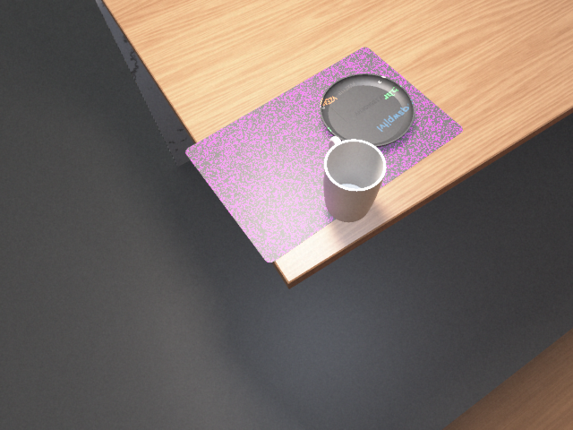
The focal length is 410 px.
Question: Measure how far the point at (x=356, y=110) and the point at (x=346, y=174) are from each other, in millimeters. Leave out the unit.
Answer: 137

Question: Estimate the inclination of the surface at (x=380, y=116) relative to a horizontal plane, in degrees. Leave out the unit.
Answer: 0

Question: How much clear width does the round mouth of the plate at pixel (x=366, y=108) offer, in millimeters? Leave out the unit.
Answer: 143

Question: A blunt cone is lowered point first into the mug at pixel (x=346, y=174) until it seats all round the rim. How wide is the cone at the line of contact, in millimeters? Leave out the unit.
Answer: 70

